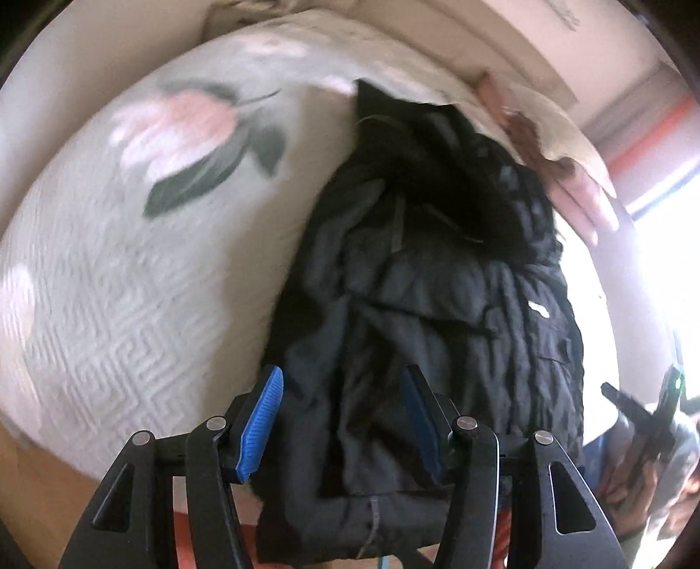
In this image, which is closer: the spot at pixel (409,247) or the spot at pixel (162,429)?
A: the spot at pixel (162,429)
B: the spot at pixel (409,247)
A: the spot at pixel (162,429)
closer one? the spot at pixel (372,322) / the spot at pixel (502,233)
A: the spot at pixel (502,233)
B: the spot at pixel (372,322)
B: the spot at pixel (372,322)
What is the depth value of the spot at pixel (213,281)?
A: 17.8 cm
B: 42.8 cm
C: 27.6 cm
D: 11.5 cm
A: 17.8 cm
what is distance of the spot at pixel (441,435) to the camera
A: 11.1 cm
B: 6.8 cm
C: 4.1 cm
B: 6.8 cm
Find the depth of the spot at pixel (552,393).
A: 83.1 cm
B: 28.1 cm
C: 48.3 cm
B: 28.1 cm
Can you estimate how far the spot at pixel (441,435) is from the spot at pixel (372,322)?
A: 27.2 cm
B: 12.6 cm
B: 12.6 cm
